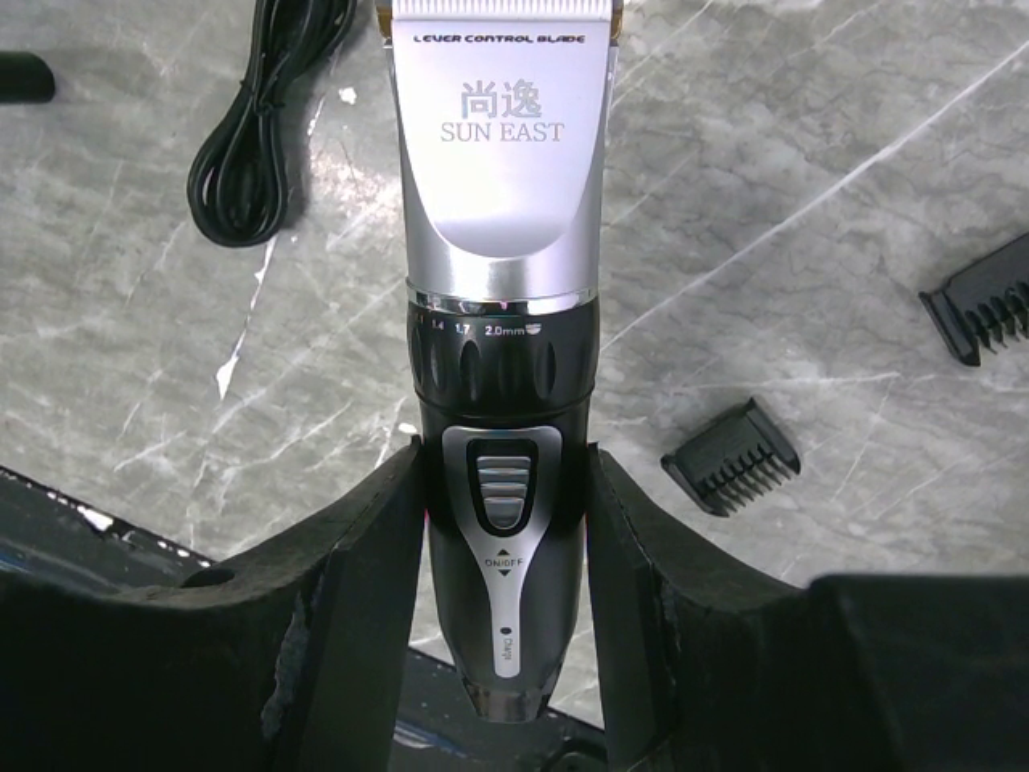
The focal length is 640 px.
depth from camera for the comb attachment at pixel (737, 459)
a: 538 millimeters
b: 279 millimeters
b
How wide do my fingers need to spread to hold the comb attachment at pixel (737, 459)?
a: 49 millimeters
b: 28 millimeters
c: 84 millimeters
a
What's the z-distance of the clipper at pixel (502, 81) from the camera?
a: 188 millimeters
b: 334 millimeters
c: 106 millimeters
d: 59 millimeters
c
